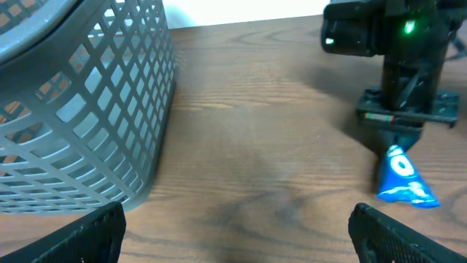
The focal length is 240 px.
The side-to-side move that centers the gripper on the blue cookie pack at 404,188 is 0.204 m right.
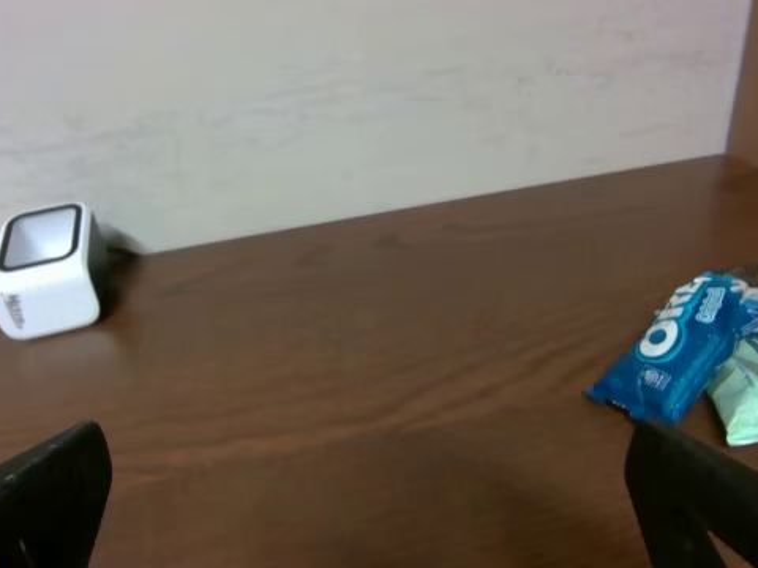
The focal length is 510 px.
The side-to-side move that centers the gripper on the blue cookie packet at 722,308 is 0.227 m right.
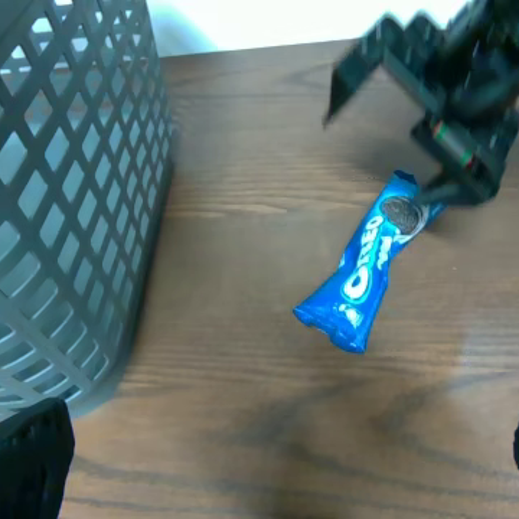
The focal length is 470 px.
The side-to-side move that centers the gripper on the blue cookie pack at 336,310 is 0.035 m right.
